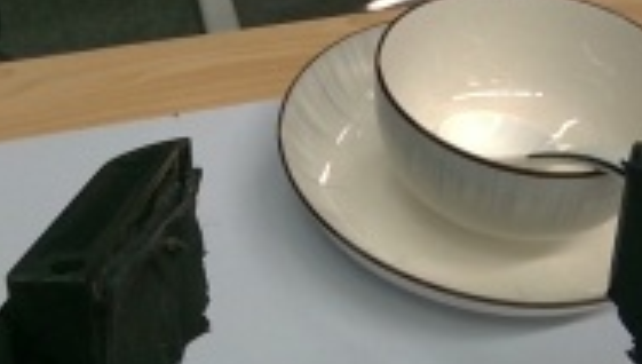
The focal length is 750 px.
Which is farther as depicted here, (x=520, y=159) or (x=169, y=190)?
(x=520, y=159)

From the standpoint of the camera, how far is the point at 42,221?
0.312m

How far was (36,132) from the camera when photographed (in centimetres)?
38.4

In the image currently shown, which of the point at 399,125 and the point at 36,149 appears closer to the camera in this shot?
the point at 399,125

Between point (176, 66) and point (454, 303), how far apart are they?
240 millimetres

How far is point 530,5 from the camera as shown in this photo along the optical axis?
12.19 inches

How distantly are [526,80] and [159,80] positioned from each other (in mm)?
205

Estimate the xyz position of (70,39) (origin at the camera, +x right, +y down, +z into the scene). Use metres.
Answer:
(-0.518, -0.295, 1.552)

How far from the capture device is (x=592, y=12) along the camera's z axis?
301mm

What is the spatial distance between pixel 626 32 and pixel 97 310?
0.274 m

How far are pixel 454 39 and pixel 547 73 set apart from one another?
0.043 m

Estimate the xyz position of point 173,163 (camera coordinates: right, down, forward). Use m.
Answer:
(-0.019, -0.002, 0.096)

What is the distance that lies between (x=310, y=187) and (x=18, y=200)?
0.127m

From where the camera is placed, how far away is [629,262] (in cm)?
9.7

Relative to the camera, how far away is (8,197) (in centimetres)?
32.2

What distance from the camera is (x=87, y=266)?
7.1 centimetres

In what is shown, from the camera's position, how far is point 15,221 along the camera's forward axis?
0.312 m

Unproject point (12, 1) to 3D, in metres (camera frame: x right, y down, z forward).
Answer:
(-0.679, -0.397, 1.648)

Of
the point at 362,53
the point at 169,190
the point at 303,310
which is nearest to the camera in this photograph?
the point at 169,190

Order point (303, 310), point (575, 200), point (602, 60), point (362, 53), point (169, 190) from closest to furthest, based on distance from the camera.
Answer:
point (169, 190), point (575, 200), point (303, 310), point (602, 60), point (362, 53)

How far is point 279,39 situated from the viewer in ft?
1.466

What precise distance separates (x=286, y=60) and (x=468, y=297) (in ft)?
0.747

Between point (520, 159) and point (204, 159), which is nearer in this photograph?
point (520, 159)
